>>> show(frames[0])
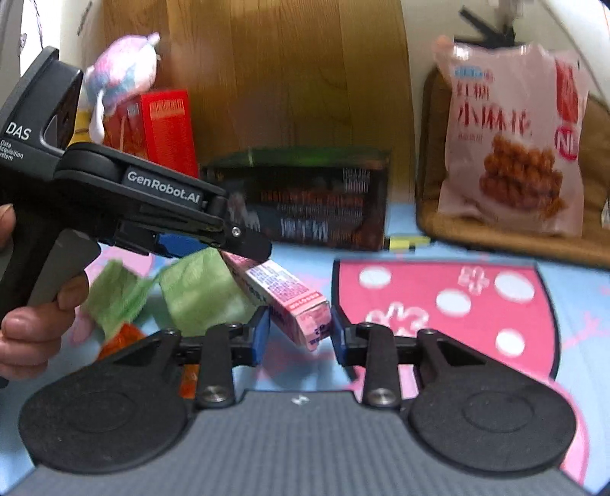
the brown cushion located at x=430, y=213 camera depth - 32.1 cm.
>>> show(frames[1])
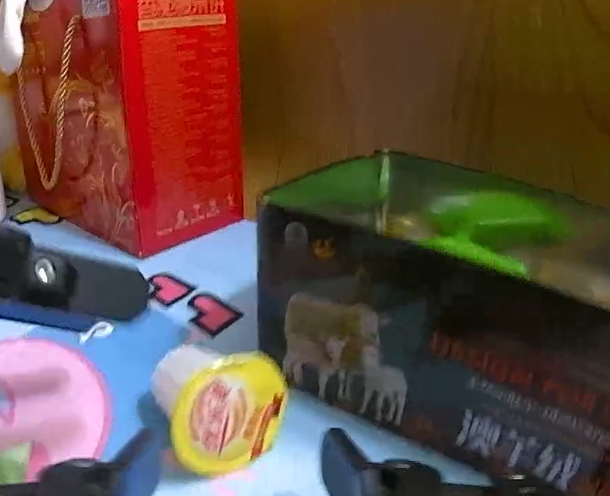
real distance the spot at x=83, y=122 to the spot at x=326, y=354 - 24.3 cm.
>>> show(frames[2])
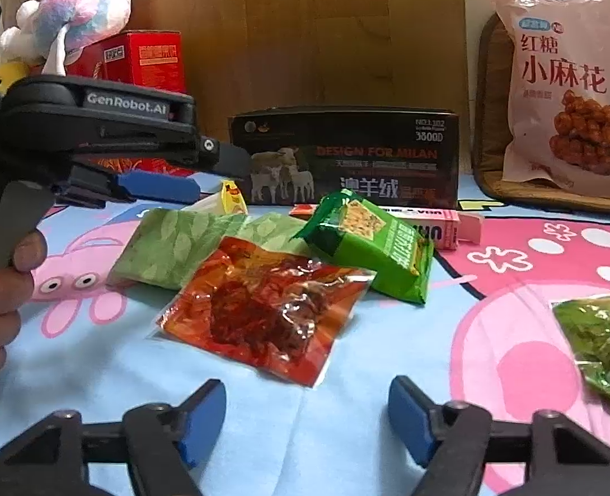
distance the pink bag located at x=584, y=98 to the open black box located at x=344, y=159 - 26.8 cm.
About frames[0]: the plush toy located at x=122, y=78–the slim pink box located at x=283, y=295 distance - 45.7 cm.
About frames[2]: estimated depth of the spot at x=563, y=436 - 7.2 cm.
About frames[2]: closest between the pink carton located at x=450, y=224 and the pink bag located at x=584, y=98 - The pink carton.
